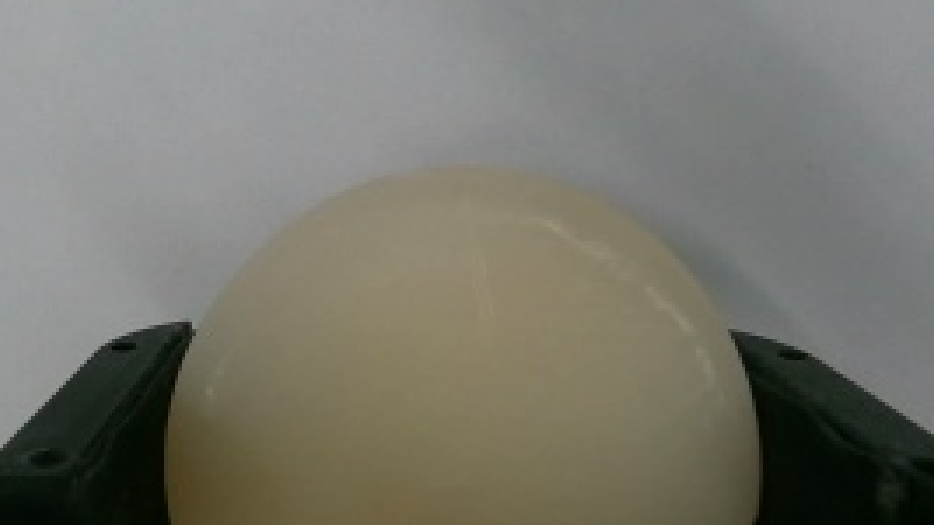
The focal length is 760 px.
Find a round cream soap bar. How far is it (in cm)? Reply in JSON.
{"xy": [460, 463], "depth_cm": 7.4}
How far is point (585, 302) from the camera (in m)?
0.07
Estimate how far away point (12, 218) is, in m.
0.12
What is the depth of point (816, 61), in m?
0.11
